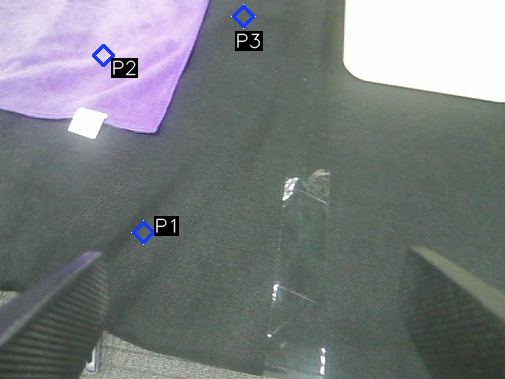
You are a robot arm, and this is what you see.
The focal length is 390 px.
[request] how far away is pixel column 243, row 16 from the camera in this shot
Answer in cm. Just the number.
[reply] 52.1
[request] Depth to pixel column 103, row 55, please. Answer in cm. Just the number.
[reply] 46.2
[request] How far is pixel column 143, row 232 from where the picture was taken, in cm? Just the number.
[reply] 34.6
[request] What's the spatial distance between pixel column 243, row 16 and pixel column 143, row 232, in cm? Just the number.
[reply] 32.3
